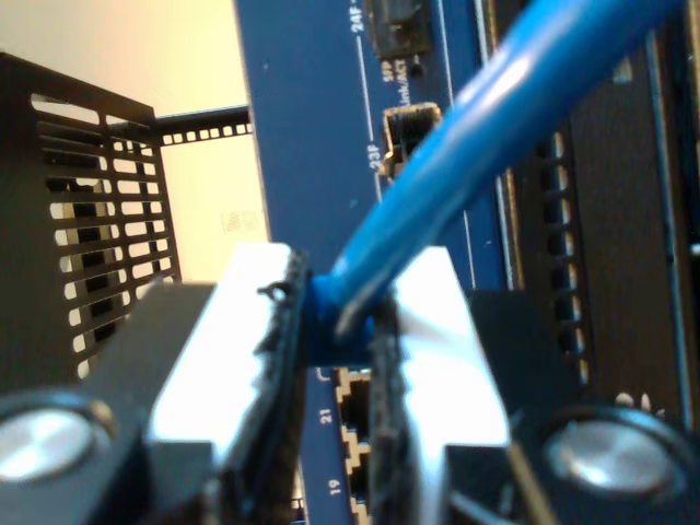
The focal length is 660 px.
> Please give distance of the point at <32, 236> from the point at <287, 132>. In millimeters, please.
259mm
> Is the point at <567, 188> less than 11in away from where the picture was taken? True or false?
True
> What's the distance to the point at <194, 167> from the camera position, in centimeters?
177.4cm
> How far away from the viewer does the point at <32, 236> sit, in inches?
13.4in
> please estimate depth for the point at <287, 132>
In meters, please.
0.130m
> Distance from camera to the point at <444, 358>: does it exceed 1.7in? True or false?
True
